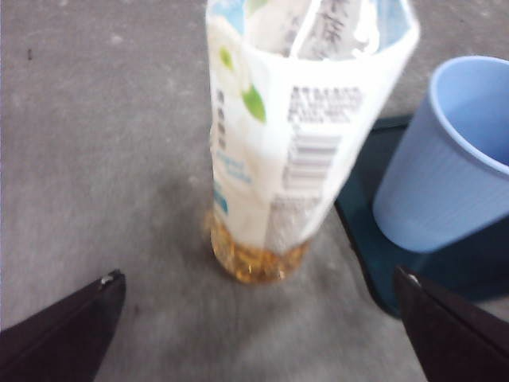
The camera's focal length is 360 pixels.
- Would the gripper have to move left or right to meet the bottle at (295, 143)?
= right
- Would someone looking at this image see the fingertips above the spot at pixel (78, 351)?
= yes
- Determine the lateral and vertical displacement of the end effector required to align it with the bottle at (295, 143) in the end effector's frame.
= 1.0 cm to the right / 4.5 cm up
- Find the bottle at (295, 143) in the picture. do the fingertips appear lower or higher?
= lower
